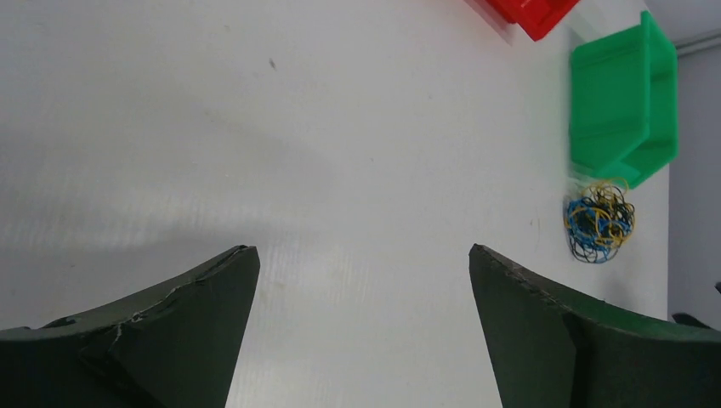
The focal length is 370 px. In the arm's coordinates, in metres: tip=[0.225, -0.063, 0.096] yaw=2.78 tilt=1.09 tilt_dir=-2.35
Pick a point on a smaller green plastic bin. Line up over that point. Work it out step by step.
Smaller green plastic bin: at (624, 65)
Going straight down, the gripper lands at: (278, 247)
Error right in the image ≈ 0.377 m
Error up in the image ≈ 0.195 m
Image right, in the arm's axes = (cos(yaw), sin(yaw)) = (cos(2.78), sin(2.78)) = (-0.935, 0.354)
Image up, in the arm's axes = (-sin(yaw), cos(yaw)) = (-0.354, -0.935)
Move = error right × image right + error up × image up = 0.377 × (-0.935, 0.354) + 0.195 × (-0.354, -0.935) = (-0.422, -0.049) m
New position = tip + move = (0.225, -0.063) + (-0.422, -0.049) = (-0.197, -0.112) m
Length of the move = √((-0.422)² + (-0.049)²) = 0.425 m
Lined up already (within 0.02 m)? 0.425 ≥ 0.02, so no
